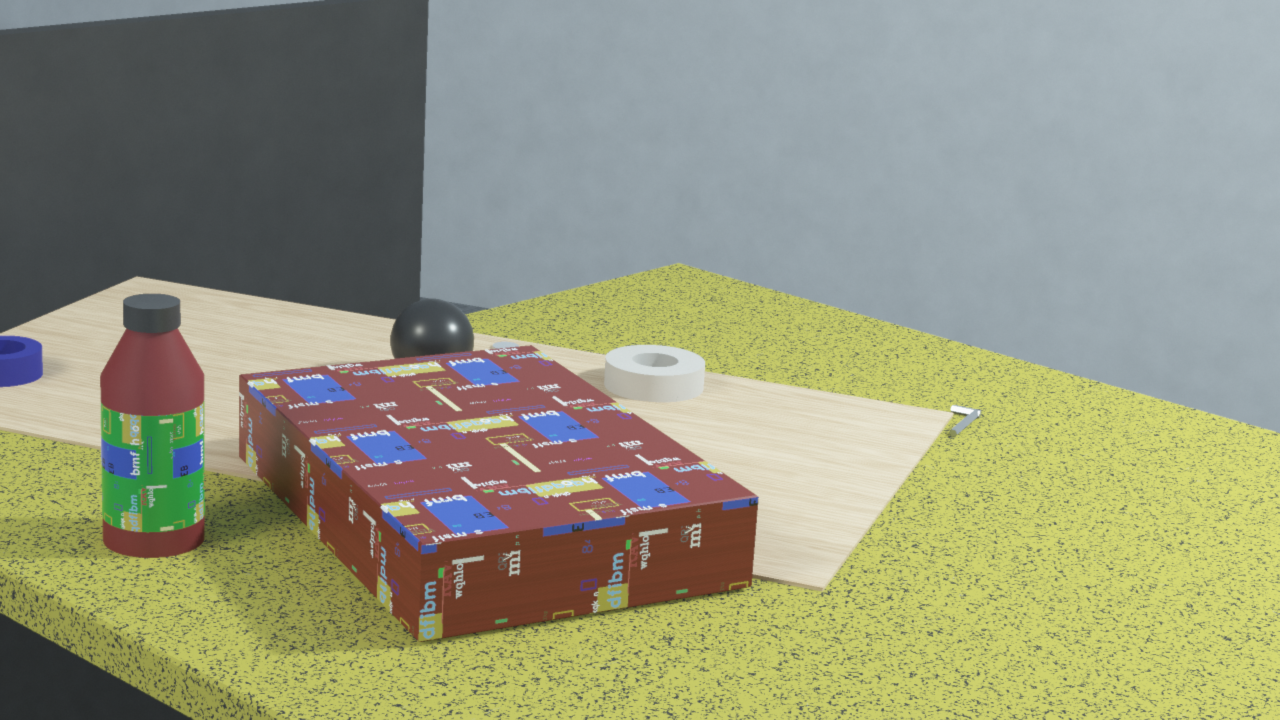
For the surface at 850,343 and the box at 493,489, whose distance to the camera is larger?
surface at 850,343
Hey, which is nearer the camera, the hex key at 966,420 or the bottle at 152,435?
bottle
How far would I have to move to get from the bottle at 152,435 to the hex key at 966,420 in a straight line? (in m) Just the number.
0.57
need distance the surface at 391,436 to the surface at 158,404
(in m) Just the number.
0.13
